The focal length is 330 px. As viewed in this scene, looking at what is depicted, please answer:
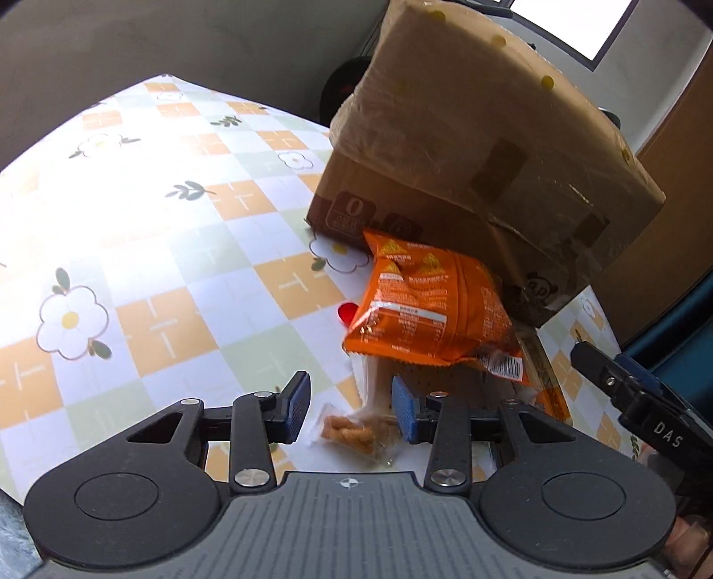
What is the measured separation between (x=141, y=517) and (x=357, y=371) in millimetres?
170

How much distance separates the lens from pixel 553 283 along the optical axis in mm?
272

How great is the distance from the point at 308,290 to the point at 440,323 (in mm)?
100

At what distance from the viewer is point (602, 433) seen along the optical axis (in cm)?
27.0

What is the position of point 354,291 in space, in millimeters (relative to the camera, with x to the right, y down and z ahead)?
(2, -6, 253)

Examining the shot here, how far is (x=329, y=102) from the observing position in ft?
4.154

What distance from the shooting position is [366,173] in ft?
0.767

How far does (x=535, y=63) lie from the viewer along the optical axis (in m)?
0.150

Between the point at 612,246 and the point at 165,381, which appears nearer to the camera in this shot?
the point at 165,381

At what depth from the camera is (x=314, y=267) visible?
25.3 centimetres

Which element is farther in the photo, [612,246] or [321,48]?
[321,48]

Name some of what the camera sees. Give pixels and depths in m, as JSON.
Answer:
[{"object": "brown cardboard box", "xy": [481, 146], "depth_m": 0.200}, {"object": "flowered tablecloth", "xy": [133, 222], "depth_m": 0.205}, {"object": "orange snack bag", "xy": [428, 303], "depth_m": 0.182}]

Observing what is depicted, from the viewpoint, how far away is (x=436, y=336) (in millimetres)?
173

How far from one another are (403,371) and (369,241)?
94 millimetres

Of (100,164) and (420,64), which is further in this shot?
(100,164)

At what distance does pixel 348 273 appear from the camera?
0.864 ft

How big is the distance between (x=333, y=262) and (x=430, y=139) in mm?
122

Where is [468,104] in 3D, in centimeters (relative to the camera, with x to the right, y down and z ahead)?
(7.7, -12.8, 18.2)
